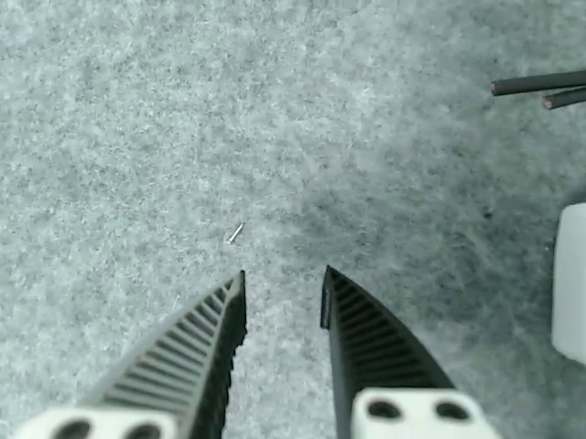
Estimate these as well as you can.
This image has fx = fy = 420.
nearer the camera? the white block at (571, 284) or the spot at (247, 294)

The white block at (571, 284)

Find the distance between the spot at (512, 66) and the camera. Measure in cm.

Approximately 12.0 cm

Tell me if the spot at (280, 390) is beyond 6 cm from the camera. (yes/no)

Yes

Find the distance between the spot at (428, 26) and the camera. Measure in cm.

Approximately 12.5 cm

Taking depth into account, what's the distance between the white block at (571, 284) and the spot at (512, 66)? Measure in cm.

Approximately 6.3 cm

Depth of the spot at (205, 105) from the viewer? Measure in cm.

Approximately 13.7 cm

